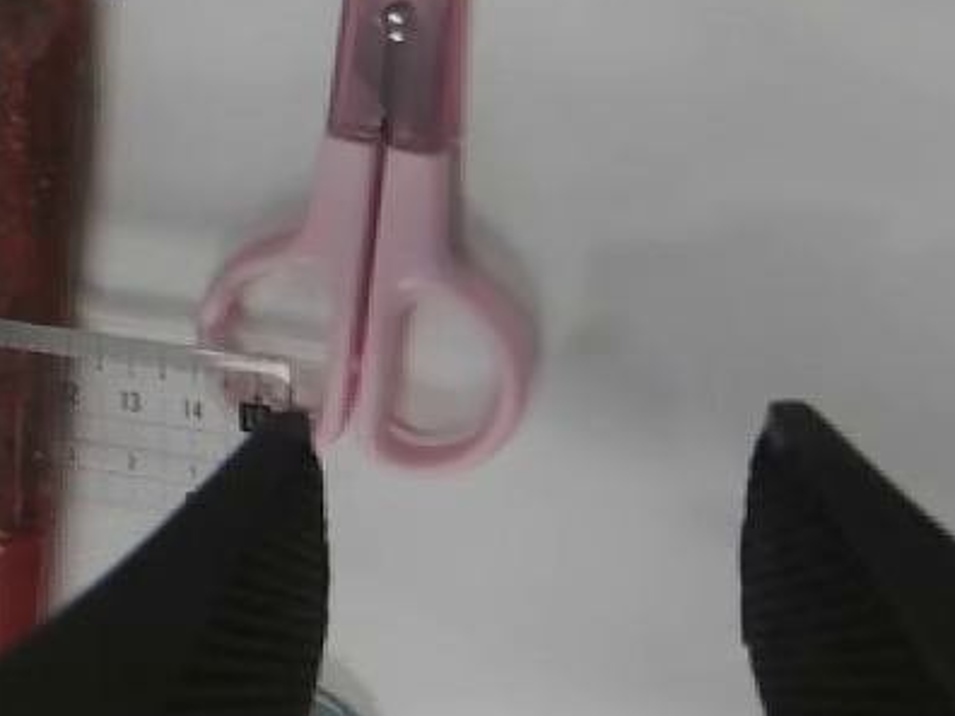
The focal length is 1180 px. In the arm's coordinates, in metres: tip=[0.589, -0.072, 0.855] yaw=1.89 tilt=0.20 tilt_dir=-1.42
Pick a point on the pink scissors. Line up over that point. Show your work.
Pink scissors: pixel (375, 237)
Going straight down, the gripper lands at: (600, 207)
Offset right in the picture ~ -0.034 m
Offset up in the picture ~ -0.005 m
Picture right, in the arm's axes = (cos(yaw), sin(yaw)) = (cos(1.89), sin(1.89)) = (-0.314, 0.949)
Picture up, in the arm's axes = (-sin(yaw), cos(yaw)) = (-0.949, -0.314)
Move = offset right * picture right + offset up * picture up = -0.034 * (-0.314, 0.949) + (-0.005) * (-0.949, -0.314) = (0.015, -0.031) m
New position = tip + move = (0.589, -0.072) + (0.015, -0.031) = (0.604, -0.103) m
Distance to move = sqrt(0.015**2 + (-0.031)**2) = 0.034 m
Lined up to begin with (within 0.02 m)? 0.034 >= 0.02, so no
